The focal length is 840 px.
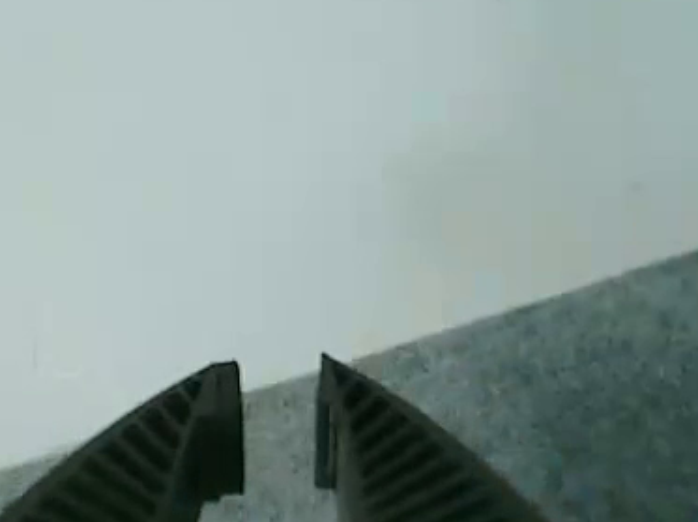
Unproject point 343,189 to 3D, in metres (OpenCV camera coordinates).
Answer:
(-0.002, -0.024, 0.283)

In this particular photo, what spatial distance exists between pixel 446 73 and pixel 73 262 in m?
0.141

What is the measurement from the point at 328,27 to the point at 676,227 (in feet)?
0.505

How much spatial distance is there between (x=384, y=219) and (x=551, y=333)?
77mm

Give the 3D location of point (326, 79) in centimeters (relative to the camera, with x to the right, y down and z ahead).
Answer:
(-0.7, -5.4, 25.2)

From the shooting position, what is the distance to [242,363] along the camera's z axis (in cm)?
33.5

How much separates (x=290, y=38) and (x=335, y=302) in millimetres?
112

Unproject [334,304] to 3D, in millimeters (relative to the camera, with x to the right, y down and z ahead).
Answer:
(-6, 16, 319)

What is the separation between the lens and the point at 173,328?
1.041ft

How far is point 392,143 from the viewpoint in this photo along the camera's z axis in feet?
0.892

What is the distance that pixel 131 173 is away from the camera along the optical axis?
266 mm

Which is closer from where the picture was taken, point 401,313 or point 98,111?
point 98,111

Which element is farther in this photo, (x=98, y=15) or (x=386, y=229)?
(x=386, y=229)

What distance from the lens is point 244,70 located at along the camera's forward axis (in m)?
0.246

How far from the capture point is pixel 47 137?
0.252 metres

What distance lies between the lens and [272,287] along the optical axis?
0.309 meters

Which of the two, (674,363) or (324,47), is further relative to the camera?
(674,363)

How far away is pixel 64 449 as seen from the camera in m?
0.357

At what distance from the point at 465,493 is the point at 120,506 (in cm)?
4.0

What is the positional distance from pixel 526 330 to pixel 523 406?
0.033 metres

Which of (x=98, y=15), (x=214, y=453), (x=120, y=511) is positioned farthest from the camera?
(x=98, y=15)

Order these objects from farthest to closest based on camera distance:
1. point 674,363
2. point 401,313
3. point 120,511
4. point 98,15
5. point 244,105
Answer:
point 401,313 > point 674,363 > point 244,105 > point 98,15 > point 120,511

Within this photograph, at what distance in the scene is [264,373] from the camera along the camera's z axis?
0.339 m
